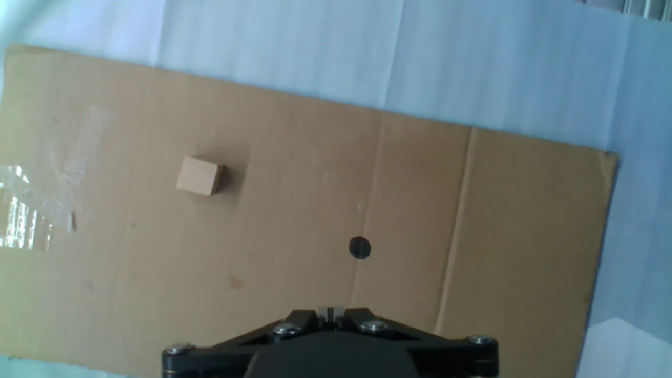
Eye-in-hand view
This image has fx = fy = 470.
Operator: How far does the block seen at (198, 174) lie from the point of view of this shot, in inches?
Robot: It's 16.8 inches away.
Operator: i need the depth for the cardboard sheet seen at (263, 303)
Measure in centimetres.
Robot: Estimated at 45.1 centimetres.
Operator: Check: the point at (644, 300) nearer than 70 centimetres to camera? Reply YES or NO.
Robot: YES
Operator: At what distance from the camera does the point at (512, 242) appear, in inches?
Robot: Maybe 17.7 inches.
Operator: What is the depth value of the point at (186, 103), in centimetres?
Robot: Estimated at 44.0 centimetres.
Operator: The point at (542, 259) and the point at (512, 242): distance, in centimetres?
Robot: It comes to 3.3 centimetres.
